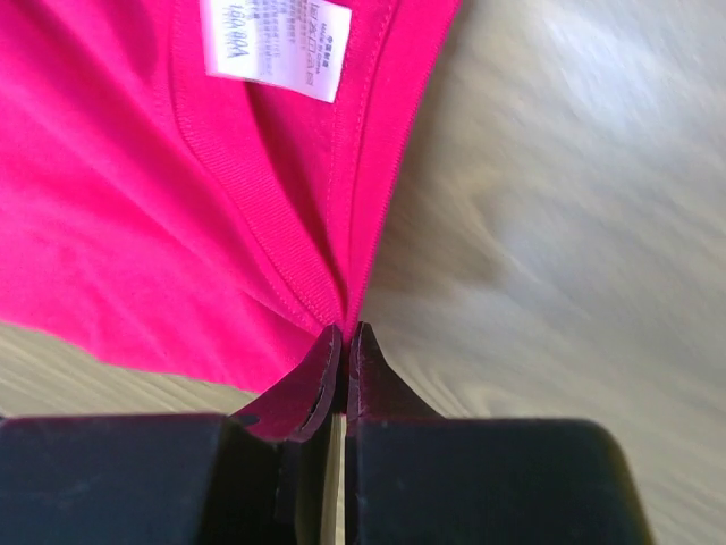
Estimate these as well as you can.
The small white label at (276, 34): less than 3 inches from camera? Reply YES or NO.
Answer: NO
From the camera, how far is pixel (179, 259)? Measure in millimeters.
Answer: approx. 170 millimeters
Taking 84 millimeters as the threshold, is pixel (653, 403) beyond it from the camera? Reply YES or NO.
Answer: YES
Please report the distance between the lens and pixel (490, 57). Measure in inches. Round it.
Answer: approx. 5 inches
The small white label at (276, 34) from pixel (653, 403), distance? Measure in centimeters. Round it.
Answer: approx. 18 centimeters
